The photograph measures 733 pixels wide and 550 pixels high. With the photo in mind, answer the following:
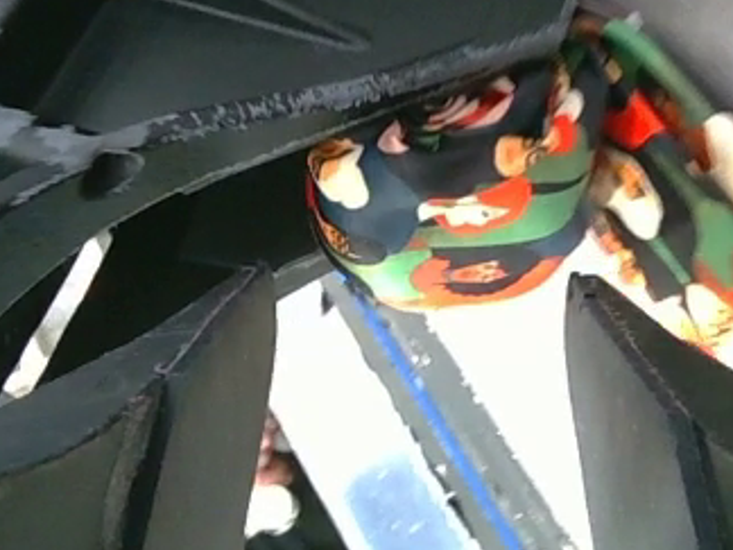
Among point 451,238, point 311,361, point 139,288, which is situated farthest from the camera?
point 311,361

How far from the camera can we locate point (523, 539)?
13.58 inches

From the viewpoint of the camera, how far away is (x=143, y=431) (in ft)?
0.281

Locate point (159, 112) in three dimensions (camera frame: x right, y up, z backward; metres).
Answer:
(-0.033, 0.026, -0.143)

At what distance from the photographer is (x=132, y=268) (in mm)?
181

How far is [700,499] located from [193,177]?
9.1 centimetres

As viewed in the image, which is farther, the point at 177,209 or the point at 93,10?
the point at 177,209

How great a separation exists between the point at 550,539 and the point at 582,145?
20.6cm

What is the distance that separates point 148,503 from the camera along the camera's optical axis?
0.282ft

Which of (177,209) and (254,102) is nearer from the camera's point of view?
(254,102)

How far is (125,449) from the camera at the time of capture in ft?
0.262

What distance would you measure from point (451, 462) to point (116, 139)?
27.7cm

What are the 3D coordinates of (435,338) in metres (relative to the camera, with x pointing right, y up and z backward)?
(0.026, -0.023, -0.330)

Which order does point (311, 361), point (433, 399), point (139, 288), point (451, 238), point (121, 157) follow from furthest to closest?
point (311, 361)
point (433, 399)
point (139, 288)
point (451, 238)
point (121, 157)

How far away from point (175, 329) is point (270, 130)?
0.038m

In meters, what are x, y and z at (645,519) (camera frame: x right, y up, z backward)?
(0.028, -0.025, -0.091)

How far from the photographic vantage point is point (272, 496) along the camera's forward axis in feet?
3.495

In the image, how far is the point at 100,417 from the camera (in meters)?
0.085

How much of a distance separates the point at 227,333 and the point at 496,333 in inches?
6.62

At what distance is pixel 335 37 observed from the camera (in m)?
0.144

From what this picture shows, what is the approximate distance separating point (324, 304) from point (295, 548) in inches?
26.02

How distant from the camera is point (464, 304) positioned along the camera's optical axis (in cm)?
16.7

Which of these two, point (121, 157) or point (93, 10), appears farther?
point (93, 10)
